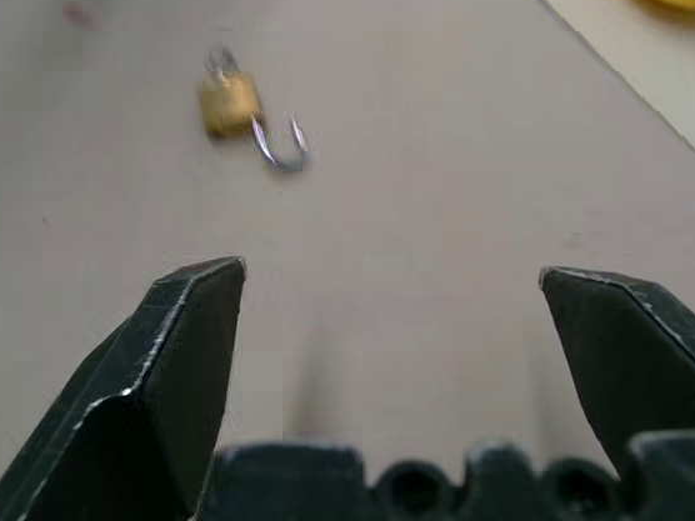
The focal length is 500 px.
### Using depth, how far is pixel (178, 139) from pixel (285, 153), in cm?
approx 3.9 cm

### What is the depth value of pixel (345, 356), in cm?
About 14.6 cm.

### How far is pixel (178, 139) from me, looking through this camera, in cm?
About 17.8 cm.

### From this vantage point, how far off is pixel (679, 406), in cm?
I'd say 6.3 cm.

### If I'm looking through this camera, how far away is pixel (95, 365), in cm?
That's 6.2 cm.

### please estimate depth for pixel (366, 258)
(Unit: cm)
Depth: 16.3 cm.

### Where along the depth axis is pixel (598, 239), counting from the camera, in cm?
Around 17.0 cm.

